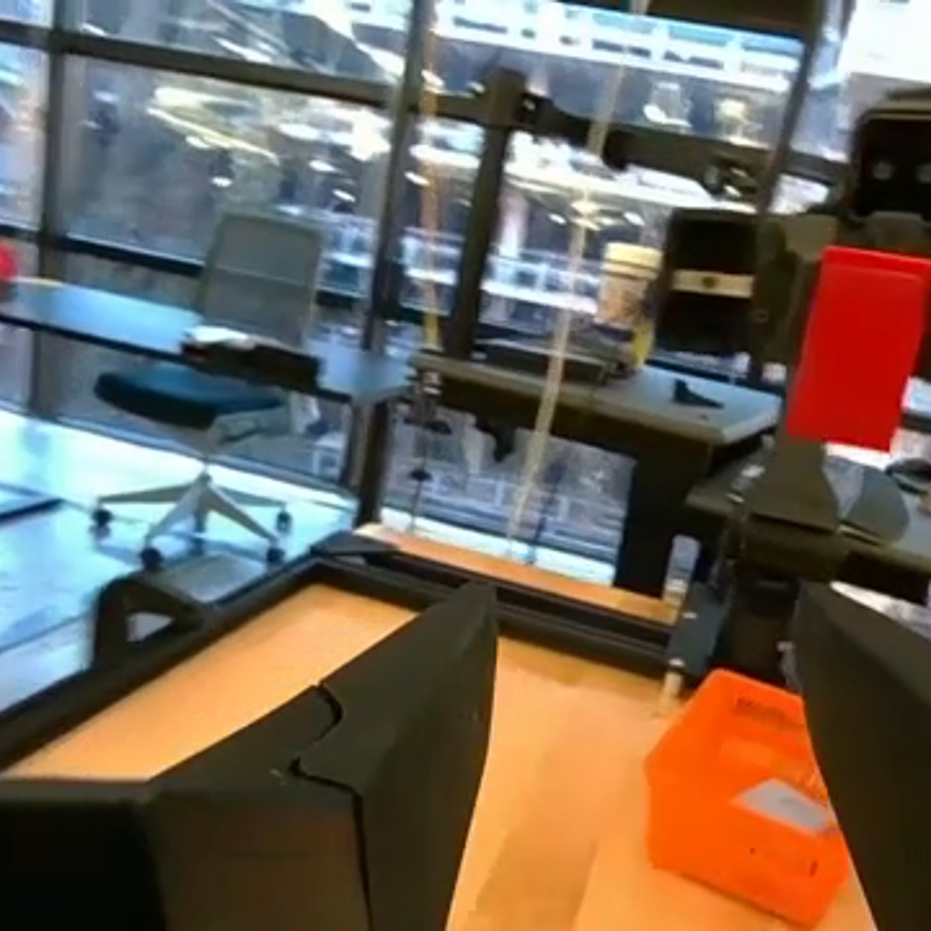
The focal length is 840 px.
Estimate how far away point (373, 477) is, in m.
2.28
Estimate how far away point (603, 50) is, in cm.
311.5
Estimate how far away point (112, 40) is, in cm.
333.0
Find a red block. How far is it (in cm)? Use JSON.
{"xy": [872, 301], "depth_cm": 26.7}
